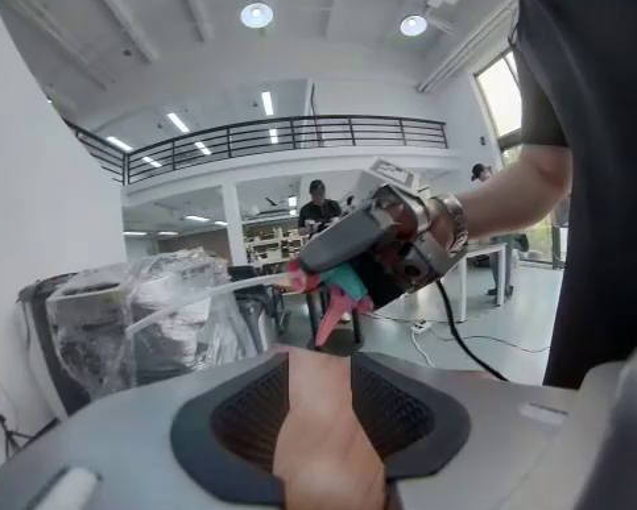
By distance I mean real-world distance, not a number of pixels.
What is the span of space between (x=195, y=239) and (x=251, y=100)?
371.8 cm

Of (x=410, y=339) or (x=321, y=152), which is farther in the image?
(x=321, y=152)

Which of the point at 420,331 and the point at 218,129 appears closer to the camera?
the point at 420,331

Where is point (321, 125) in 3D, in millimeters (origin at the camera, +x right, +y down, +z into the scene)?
(52, -2809, 3892)

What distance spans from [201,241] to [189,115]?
313.5cm

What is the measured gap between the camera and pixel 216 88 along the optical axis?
3.18 metres

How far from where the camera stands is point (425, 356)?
1421 mm

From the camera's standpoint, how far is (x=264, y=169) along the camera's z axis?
3.68 meters

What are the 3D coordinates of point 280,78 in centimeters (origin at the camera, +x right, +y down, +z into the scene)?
(-82.9, -380.5, 342.8)

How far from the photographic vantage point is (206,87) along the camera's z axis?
305.8 centimetres

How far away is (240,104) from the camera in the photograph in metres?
3.70

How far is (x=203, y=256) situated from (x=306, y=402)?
1.945 feet

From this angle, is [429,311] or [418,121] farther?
[418,121]

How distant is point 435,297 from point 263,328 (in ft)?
8.17

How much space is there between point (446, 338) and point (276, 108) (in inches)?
205.35

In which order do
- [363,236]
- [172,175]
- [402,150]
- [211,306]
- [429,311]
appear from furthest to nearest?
[402,150], [172,175], [429,311], [211,306], [363,236]

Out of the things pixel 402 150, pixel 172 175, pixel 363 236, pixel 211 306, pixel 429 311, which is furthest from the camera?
pixel 402 150

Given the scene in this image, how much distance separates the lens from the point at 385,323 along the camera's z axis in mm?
2192

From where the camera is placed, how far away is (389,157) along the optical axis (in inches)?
155.82

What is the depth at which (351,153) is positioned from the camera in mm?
3904

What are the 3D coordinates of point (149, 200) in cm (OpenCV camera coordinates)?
(-351.3, -113.4, 336.6)

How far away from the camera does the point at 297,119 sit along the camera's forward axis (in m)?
3.78

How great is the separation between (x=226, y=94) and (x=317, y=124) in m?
2.10
